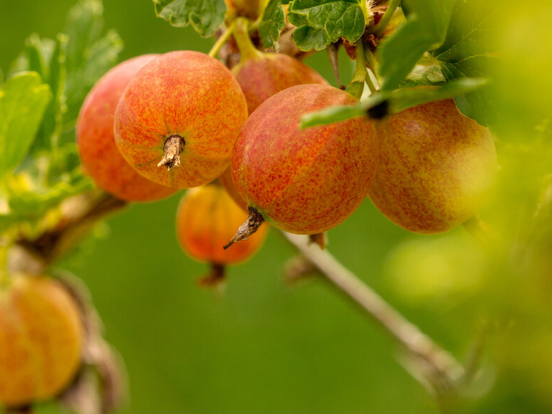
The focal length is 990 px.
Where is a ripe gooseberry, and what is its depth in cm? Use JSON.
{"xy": [263, 85], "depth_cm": 13.6}
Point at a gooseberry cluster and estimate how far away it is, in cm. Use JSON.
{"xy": [273, 150], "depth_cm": 12.0}
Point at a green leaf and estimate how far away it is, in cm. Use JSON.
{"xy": [392, 102], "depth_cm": 11.4}
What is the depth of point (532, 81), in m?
0.10
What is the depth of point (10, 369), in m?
0.18
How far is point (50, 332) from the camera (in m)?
0.19
